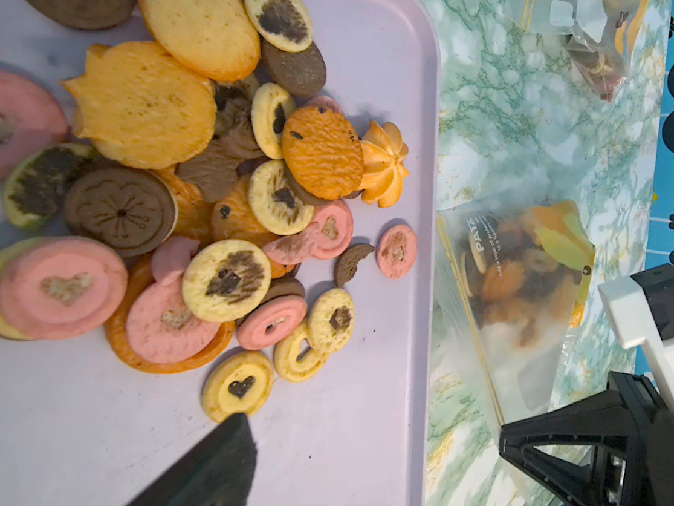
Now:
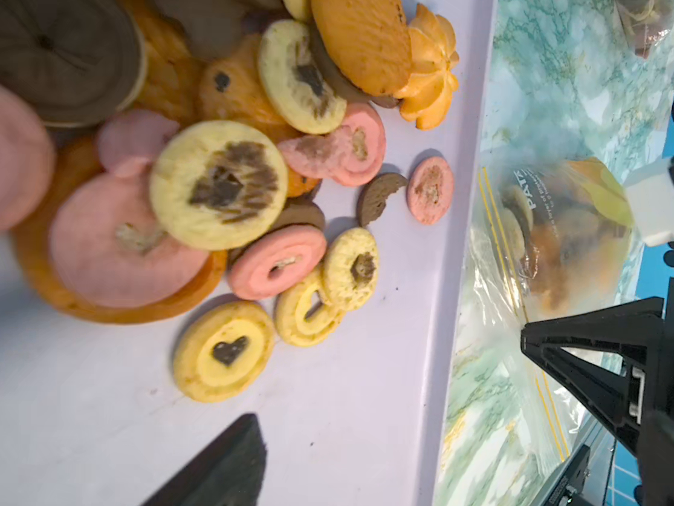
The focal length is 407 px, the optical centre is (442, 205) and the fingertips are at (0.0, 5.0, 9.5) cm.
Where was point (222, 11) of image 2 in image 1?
[223, 167]
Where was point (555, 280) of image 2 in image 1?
[524, 314]
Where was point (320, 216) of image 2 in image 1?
[300, 287]
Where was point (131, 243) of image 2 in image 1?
[172, 322]
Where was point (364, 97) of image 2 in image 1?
[326, 201]
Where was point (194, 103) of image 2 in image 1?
[209, 226]
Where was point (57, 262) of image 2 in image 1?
[130, 338]
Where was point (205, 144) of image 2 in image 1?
[214, 257]
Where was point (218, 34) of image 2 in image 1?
[221, 182]
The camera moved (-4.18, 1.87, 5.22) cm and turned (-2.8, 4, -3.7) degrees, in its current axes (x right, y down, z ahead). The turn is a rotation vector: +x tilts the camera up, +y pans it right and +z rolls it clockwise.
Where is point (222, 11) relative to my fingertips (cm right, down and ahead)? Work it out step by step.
In image 1: (223, 167)
Lens distortion: small
Corrected for the turn = (223, 167) rotated by (2.8, -4, 3.7) degrees = (187, 129)
Disparity in y = 129 - 11 = 118 px
Pixels from centre = 129 - 205 = -76 px
Depth = (focal length * move down - pixels from centre * move ahead) / disparity = (407 * 1.87 - (-76) * 5.22) / 118 = (761.09 - (-396.72)) / 118 = 1157.81 / 118 = 9.8 cm
Right of the camera ~ -5.3 cm
Down from the camera ~ -4.4 cm
Offset = (right, down, depth) - fingertips = (-5.3, -4.4, 9.8) - (0.0, 5.0, 9.5) = (-5.3, -9.4, 0.3) cm
Between the fingers? no
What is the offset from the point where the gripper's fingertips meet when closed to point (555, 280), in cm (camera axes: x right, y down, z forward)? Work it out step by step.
In image 1: (524, 314)
Lens distortion: small
Corrected for the turn = (524, 314) rotated by (2.8, -4, 3.7) degrees = (488, 296)
Disparity in x = 488 - 555 = -67 px
Pixels from centre = 488 - 442 = 46 px
Depth = (focal length * move right - pixels from centre * move ahead) / disparity = (407 * (-4.18) - 46 * 5.22) / (-67) = (-1701.26 - 240.12) / (-67) = -1941.38 / (-67) = 29.0 cm
Right of the camera ~ 8.1 cm
Down from the camera ~ 5.0 cm
Offset = (right, down, depth) - fingertips = (8.1, 5.0, 29.0) - (0.0, 5.0, 9.5) = (8.1, 0.0, 19.5) cm
Between the fingers? no
